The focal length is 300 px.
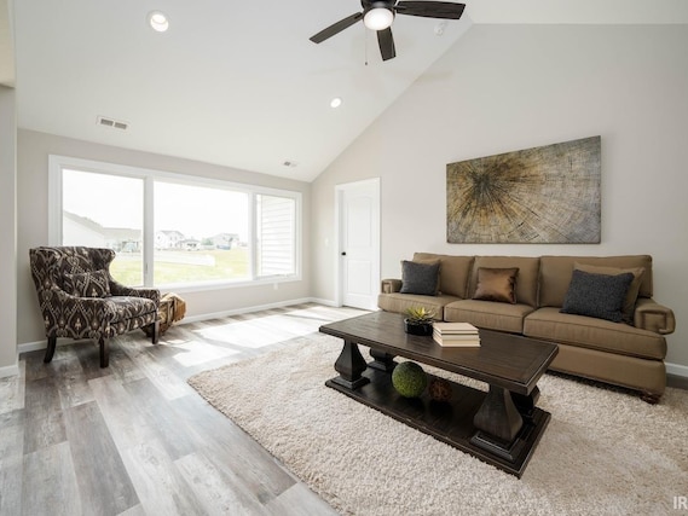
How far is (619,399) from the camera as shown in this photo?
224 cm

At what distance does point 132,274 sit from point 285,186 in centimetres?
280

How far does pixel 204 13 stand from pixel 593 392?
4443mm

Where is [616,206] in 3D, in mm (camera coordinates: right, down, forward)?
(2627, -504, 3024)

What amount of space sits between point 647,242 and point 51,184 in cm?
600

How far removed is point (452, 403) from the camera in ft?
6.65

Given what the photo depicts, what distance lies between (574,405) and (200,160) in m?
4.95

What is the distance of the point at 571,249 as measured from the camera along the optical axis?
3255mm

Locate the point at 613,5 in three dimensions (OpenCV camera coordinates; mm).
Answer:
(2438, -2294, 2831)

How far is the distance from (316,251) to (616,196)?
4.30 m

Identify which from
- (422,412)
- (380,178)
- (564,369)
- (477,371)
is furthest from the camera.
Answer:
(380,178)

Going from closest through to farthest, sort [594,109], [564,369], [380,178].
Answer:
[564,369] → [594,109] → [380,178]

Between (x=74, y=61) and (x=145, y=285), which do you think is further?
(x=145, y=285)

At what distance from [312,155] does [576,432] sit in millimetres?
4678

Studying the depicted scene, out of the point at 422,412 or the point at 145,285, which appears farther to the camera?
the point at 145,285

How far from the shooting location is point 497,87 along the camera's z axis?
3.69m

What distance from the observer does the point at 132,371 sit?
2625mm

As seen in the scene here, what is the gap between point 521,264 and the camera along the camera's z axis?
3.37 meters

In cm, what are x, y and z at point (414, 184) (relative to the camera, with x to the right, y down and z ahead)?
(101, -107, 445)

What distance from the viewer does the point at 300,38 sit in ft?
10.3

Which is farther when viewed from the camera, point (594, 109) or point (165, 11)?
point (594, 109)

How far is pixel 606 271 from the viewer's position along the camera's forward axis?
271 centimetres

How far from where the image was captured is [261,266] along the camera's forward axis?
5.33 metres
